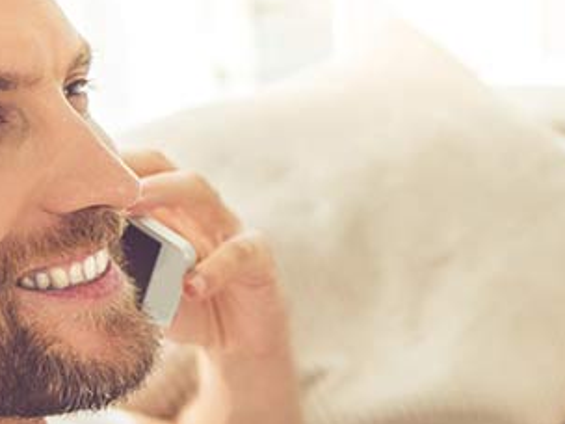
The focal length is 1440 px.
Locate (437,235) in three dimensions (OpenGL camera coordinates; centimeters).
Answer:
(16, -2, -151)

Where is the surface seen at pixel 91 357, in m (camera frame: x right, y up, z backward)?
(-0.12, -0.09, -0.89)

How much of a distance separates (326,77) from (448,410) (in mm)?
465

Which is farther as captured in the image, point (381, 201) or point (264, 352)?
point (381, 201)

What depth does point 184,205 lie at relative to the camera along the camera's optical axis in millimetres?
1142

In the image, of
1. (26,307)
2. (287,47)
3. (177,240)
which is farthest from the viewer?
(287,47)

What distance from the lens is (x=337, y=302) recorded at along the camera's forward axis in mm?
1411

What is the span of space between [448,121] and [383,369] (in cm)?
36

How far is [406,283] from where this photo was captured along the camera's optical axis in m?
1.46

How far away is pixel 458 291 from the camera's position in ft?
4.84

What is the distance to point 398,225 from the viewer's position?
1492mm

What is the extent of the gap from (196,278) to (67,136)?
0.23 meters

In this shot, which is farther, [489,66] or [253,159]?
[489,66]

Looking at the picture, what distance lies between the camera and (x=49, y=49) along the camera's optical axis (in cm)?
88

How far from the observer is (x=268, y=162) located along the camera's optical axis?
1.46m

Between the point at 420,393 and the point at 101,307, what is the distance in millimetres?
538

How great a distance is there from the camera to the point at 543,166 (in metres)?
1.66

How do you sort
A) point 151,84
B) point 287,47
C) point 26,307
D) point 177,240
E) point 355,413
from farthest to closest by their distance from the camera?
point 287,47
point 151,84
point 355,413
point 177,240
point 26,307

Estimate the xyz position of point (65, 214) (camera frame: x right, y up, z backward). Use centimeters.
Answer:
(-13, 0, -87)

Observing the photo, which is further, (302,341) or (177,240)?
(302,341)

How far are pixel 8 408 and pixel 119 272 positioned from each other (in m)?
0.11

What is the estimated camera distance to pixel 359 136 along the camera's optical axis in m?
1.55

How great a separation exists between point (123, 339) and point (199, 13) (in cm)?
141
